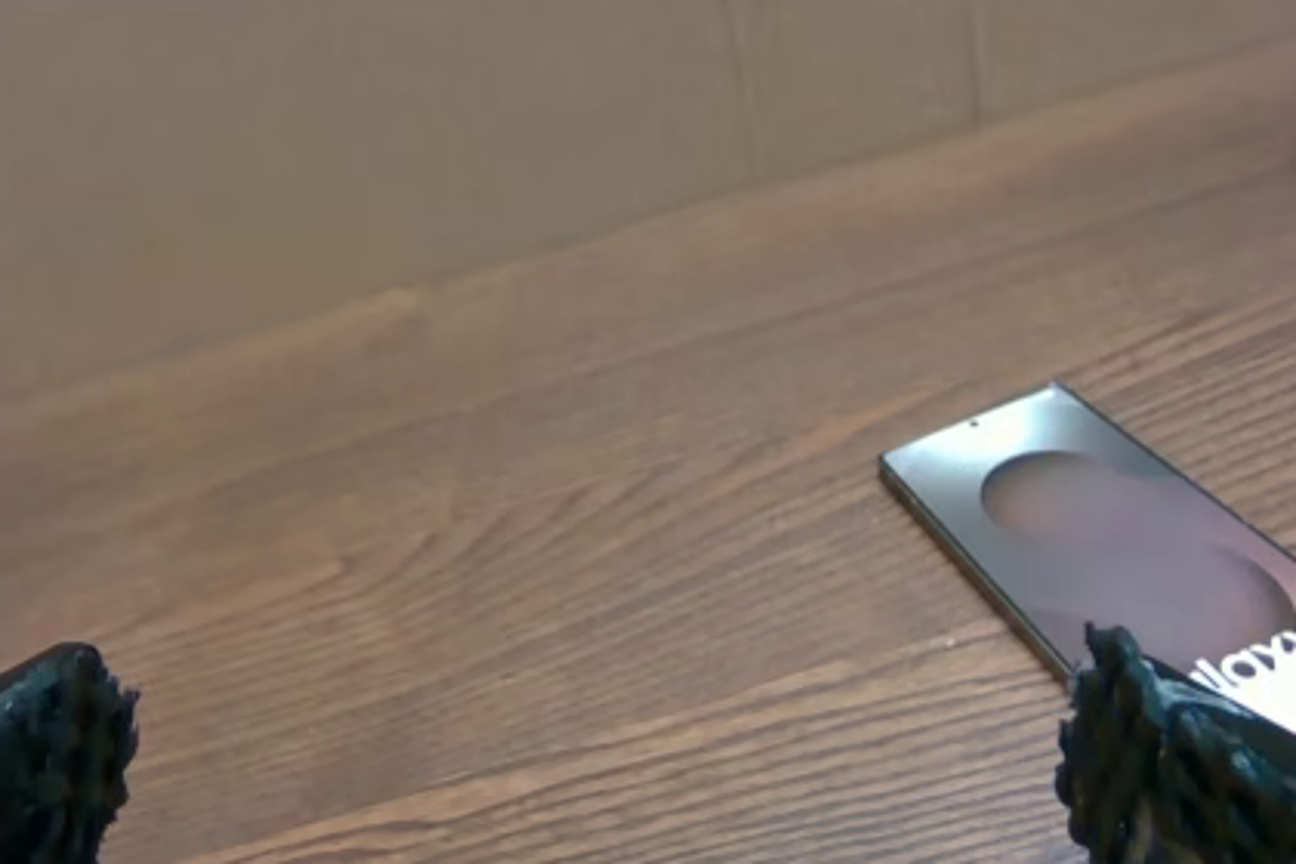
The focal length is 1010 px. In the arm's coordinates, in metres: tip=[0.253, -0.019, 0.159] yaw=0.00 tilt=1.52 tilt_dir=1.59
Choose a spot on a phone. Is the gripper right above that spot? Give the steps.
Phone: pixel (1161, 569)
Where the gripper would land: below the picture
Gap right in the picture ≈ 0.132 m
Gap up in the picture ≈ 0.156 m
Picture right, in the arm's axes = (cos(yaw), sin(yaw)) = (cos(0.00), sin(0.00)) = (1.000, 0.000)
Picture up, in the arm's axes = (-sin(yaw), cos(yaw)) = (0.000, 1.000)
Move = gap right * picture right + gap up * picture up = 0.132 * (1.000, 0.000) + 0.156 * (0.000, 1.000) = (0.132, 0.156) m
Goal = tip + move = (0.253, -0.019) + (0.132, 0.156) = (0.385, 0.137) m
Distance to move = sqrt(0.132^2 + 0.156^2) = 0.204 m
Lined up (within 0.02 m)? 0.204 >= 0.02, so no
